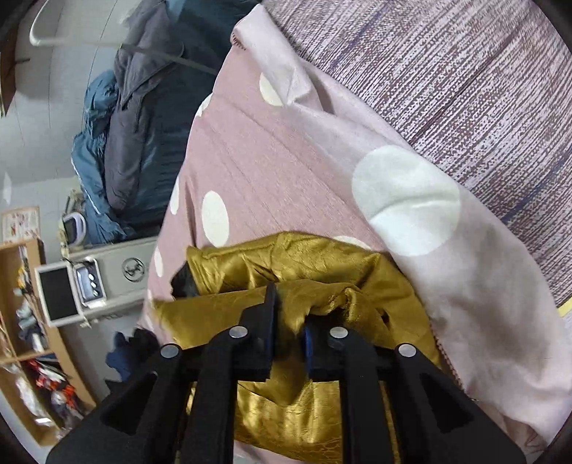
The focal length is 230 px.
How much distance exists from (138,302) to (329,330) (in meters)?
1.424

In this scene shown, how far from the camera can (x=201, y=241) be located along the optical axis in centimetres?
31.5

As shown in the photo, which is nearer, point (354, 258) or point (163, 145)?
point (354, 258)

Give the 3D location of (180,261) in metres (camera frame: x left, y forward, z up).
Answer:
(0.202, 0.397, -0.055)

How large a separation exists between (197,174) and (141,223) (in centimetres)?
142.4

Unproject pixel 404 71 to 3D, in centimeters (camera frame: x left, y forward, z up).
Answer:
(-9.0, 12.2, 12.3)

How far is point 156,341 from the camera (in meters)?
0.682

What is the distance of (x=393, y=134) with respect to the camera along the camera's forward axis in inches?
5.27

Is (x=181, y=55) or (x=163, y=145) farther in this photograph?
(x=163, y=145)

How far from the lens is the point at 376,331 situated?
0.107m

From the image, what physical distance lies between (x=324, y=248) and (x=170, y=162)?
0.972 metres

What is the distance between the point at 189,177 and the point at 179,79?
40.3 centimetres

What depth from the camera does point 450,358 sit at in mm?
121

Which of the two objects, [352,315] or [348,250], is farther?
[348,250]

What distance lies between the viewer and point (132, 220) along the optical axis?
4.306ft

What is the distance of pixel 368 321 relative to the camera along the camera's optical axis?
10.7cm

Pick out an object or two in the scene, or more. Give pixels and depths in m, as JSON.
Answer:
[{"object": "gold garment", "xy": [287, 265], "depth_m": 0.183}]

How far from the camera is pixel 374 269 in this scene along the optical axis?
14.1 cm
